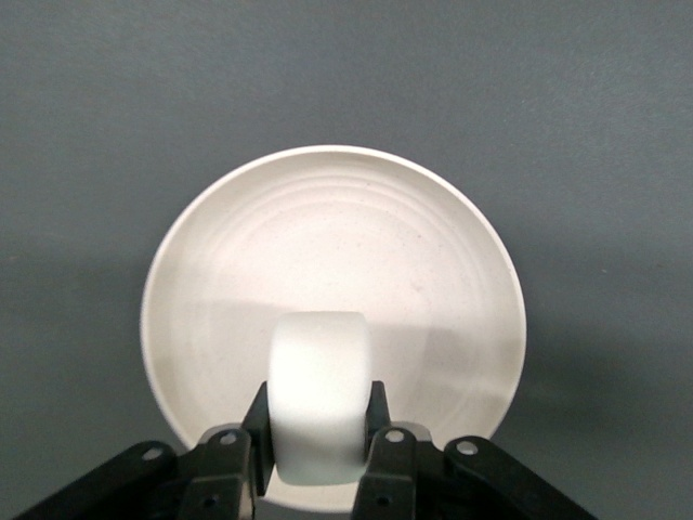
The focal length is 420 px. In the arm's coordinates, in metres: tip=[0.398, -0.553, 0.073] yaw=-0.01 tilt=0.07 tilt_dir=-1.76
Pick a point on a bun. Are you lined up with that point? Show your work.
Bun: pixel (319, 395)
Spot straight below the gripper: (323, 423)
Gap right in the image ≈ 0.001 m
Gap up in the image ≈ 0.020 m
Image right, in the arm's axes = (cos(yaw), sin(yaw)) = (cos(-0.01), sin(-0.01)) = (1.000, -0.010)
Image up, in the arm's axes = (-sin(yaw), cos(yaw)) = (0.010, 1.000)
Move = gap right × image right + gap up × image up = 0.001 × (1.000, -0.010) + 0.020 × (0.010, 1.000) = (0.001, 0.020) m
Target = tip + move = (0.398, -0.553) + (0.001, 0.020) = (0.399, -0.533) m
Distance to move = √(0.001² + 0.020²) = 0.02002 m
Lined up (within 0.02 m)? 0.02002 ≥ 0.02, so no
